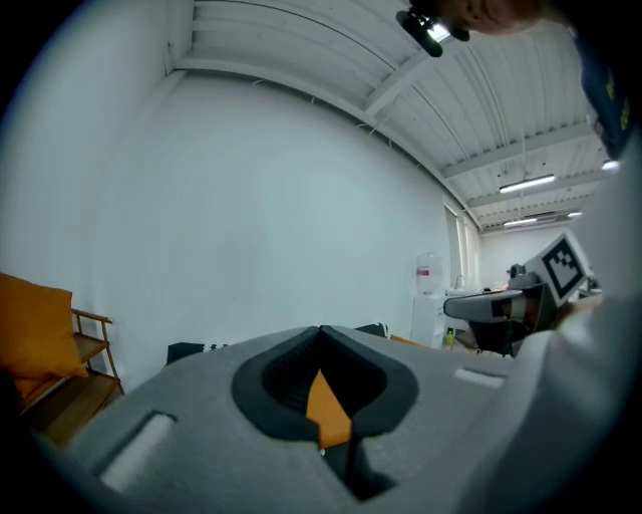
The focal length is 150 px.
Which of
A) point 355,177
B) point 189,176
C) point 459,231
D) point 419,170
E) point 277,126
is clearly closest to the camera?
point 189,176

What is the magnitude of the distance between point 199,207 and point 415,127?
7.925 ft

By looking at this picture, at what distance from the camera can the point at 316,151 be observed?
3.555 ft

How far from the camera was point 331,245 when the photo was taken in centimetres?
107.6

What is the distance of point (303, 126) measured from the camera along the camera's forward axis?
41.20 inches

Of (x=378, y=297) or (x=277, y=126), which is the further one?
(x=378, y=297)

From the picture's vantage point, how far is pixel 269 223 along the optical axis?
885 millimetres

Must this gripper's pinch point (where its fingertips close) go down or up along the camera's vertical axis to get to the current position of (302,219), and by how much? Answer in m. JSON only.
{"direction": "up", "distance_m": 0.288}

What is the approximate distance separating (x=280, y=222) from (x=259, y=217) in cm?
13.2

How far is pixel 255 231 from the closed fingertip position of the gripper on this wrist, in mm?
857

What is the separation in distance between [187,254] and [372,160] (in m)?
1.764

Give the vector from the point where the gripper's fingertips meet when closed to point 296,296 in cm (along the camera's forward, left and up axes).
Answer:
(81.7, 17.0, -21.3)

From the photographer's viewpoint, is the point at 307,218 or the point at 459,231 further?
the point at 459,231

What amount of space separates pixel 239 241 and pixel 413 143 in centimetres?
244.6

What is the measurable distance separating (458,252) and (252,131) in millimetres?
4075

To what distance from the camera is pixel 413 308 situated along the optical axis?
150.5cm

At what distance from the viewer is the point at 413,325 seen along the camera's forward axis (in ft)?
4.830

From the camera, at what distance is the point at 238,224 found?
799mm

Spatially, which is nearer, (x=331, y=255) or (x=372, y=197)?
(x=331, y=255)

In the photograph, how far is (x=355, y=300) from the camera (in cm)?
114.0

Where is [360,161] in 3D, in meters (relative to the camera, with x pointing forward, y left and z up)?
(1.308, -0.372, 0.906)

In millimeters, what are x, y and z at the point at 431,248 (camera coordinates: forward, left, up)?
(1835, -1521, 84)

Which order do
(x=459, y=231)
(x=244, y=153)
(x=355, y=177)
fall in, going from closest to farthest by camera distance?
(x=244, y=153)
(x=355, y=177)
(x=459, y=231)

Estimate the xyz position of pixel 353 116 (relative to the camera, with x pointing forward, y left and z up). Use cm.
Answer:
(135.8, -35.8, 157.4)

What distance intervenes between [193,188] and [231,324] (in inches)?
32.16

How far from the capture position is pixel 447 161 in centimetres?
183.8

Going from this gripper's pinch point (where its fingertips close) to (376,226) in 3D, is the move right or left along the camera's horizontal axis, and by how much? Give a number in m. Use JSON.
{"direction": "right", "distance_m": 0.486}
